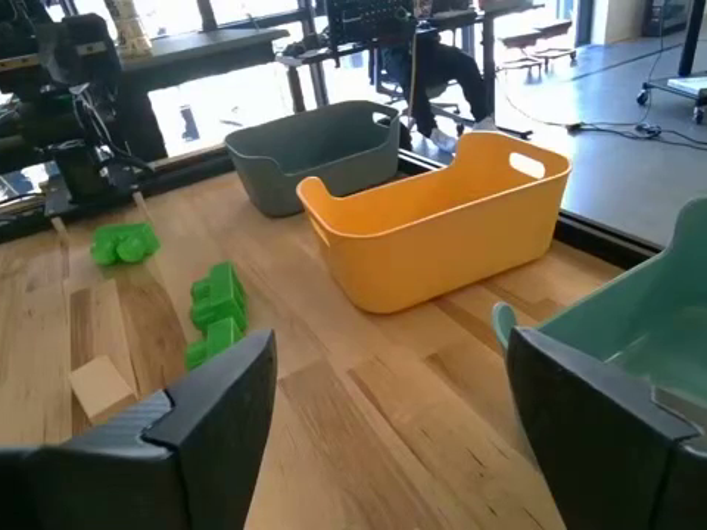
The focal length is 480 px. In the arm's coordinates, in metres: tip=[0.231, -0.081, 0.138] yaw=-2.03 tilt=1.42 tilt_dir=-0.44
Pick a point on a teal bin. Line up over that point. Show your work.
Teal bin: at (698, 315)
Spot straight below the gripper: below the image
Offset right in the image ≈ 0.198 m
Offset up in the image ≈ 0.168 m
Image right, in the arm's axes = (cos(yaw), sin(yaw)) = (cos(-2.03), sin(-2.03)) = (-0.443, -0.896)
Image up, in the arm's axes = (-sin(yaw), cos(yaw)) = (0.896, -0.443)
Move = offset right × image right + offset up × image up = 0.198 × (-0.443, -0.896) + 0.168 × (0.896, -0.443) = (0.063, -0.252) m
Target = tip + move = (0.231, -0.081) + (0.063, -0.252) = (0.294, -0.333) m
Length of the move = √(0.063² + (-0.252)²) = 0.260 m
Lined up already (within 0.02 m)? 0.260 ≥ 0.02, so no
